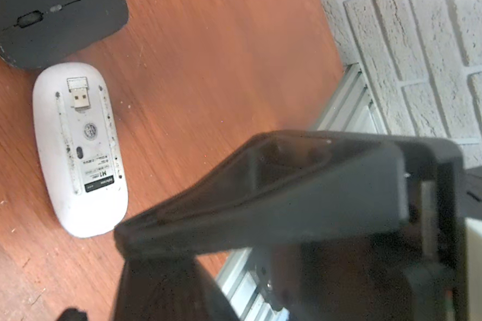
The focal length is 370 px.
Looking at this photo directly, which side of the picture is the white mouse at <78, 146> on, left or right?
left

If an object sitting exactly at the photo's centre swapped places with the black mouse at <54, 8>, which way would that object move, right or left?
left

